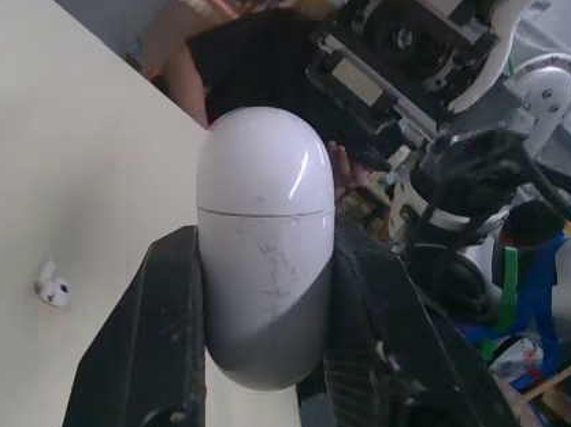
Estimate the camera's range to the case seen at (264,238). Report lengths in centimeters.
8
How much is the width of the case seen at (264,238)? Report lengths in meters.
0.02
